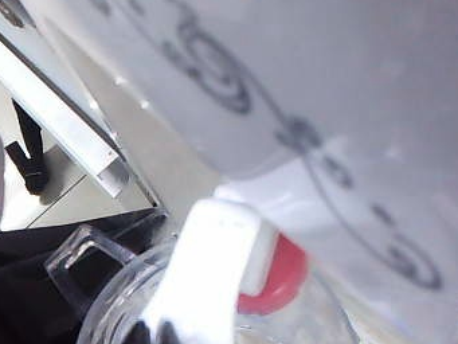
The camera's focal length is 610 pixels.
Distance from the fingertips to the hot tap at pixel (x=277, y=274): 4cm.
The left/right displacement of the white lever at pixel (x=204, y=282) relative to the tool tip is 1cm right.
